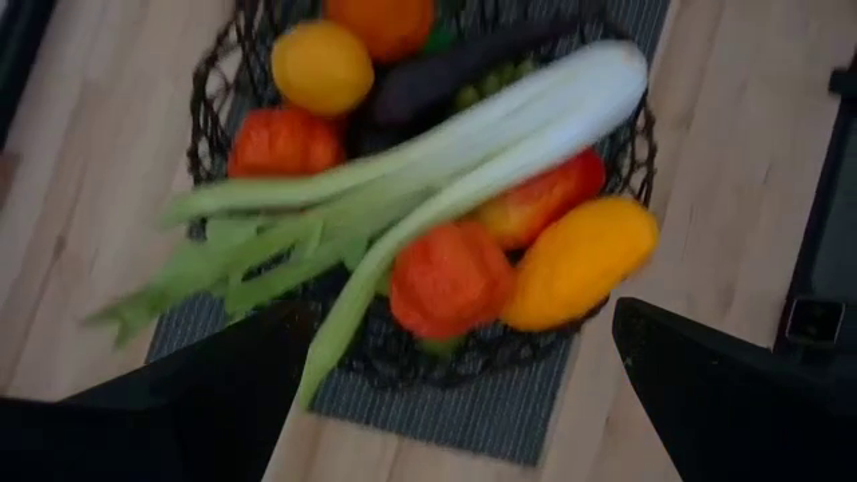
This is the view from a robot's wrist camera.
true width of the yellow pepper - 2.2 in
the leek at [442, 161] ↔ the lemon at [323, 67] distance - 3.5 in
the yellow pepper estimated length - 4.4 in
